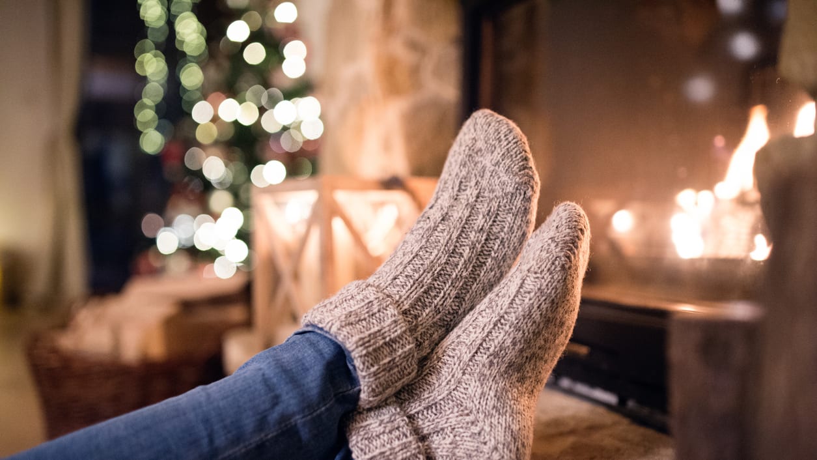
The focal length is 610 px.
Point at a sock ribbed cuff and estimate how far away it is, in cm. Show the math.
Position in the image: (370, 338)
Opposite edges: (340, 289), (400, 388)
Apparent span = √((400 − 340)² + (388 − 289)²) = 116 px
Real span ≈ 10.0 cm
Depth = focal length × real span ÷ apparent span = 610 × 10.0 ÷ 116 = 52.6 cm
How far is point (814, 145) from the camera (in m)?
0.516
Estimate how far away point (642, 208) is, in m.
0.774
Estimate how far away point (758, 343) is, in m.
0.552
